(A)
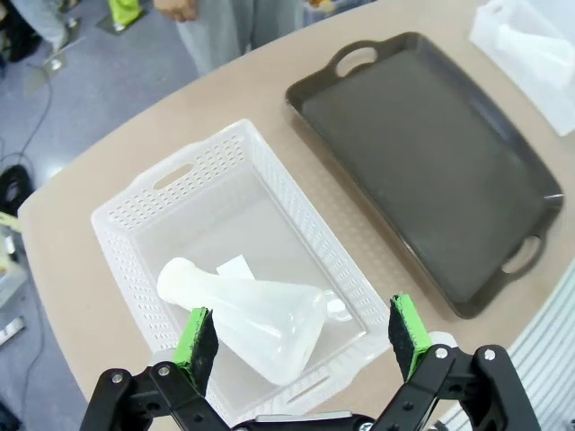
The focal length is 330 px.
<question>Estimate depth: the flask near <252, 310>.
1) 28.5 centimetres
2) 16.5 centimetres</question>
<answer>1</answer>
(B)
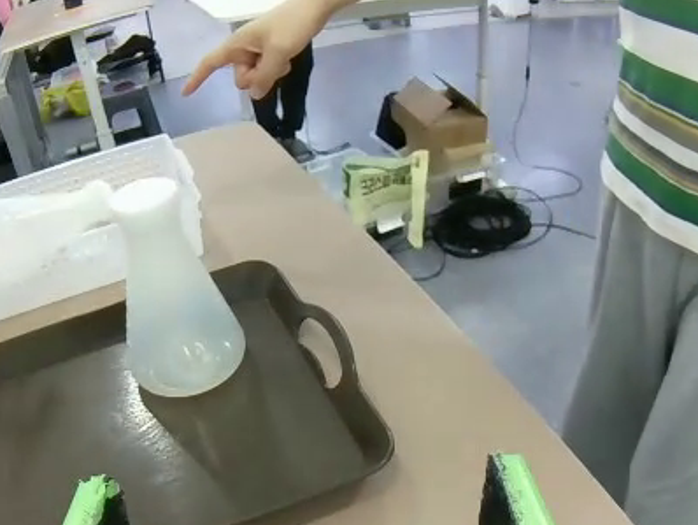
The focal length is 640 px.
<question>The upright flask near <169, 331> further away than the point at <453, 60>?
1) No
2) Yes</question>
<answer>1</answer>
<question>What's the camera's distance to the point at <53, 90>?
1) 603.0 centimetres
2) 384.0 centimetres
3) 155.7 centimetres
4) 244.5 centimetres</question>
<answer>2</answer>
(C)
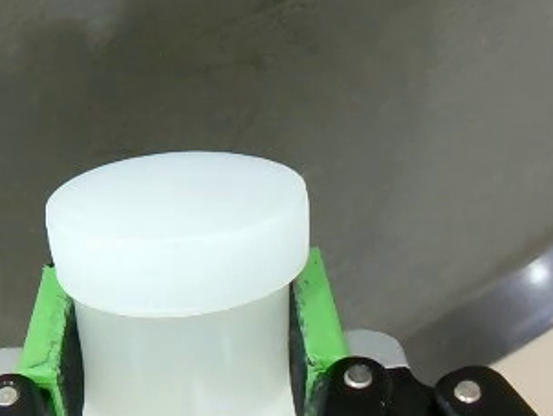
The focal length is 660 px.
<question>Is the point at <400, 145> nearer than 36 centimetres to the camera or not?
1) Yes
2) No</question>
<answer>1</answer>
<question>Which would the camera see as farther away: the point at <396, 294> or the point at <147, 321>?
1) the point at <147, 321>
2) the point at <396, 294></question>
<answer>2</answer>
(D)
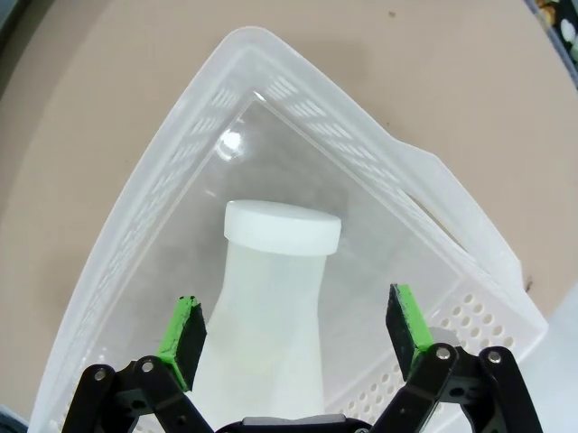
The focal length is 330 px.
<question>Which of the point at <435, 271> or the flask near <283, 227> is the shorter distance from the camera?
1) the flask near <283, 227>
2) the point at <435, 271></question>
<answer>1</answer>
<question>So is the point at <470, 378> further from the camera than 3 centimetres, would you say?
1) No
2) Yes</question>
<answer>2</answer>
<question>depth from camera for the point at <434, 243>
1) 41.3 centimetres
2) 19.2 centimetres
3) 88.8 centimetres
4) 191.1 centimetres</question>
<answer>2</answer>
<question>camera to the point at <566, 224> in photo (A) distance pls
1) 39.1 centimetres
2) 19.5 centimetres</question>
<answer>1</answer>
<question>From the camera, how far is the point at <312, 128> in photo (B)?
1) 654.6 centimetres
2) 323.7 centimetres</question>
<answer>2</answer>
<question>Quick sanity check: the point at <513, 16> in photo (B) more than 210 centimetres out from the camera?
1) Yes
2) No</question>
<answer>1</answer>
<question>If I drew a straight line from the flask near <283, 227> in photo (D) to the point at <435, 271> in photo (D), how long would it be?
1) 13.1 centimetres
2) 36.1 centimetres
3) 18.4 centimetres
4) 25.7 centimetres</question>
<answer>1</answer>
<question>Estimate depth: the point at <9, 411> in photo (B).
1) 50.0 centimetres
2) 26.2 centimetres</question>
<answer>1</answer>
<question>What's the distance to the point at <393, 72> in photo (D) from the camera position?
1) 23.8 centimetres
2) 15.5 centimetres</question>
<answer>2</answer>
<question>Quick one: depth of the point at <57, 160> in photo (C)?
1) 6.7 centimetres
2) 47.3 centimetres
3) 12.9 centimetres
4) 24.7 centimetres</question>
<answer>4</answer>
